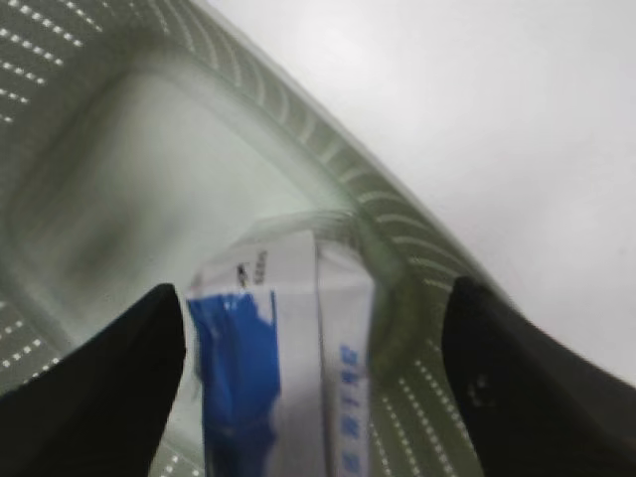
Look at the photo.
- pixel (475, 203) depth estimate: 0.263 meters
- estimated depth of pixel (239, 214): 0.238 meters
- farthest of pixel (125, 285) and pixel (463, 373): pixel (125, 285)
